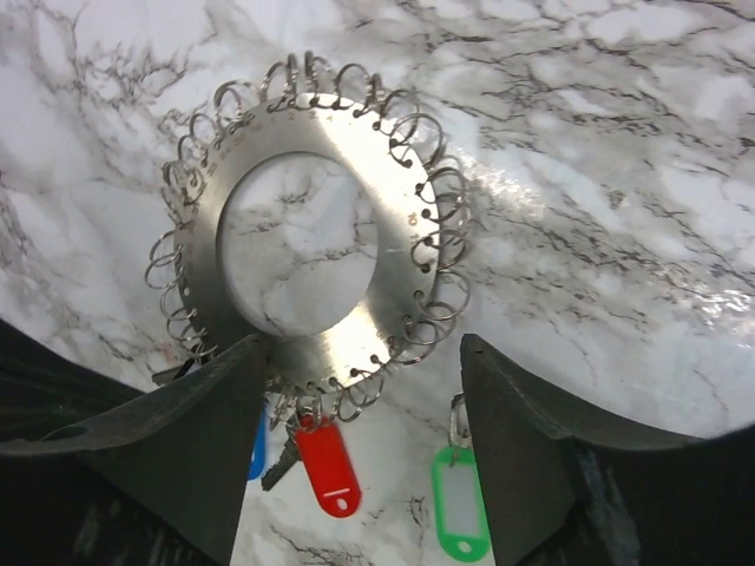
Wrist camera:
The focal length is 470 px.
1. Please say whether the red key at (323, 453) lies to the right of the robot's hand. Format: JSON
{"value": false}
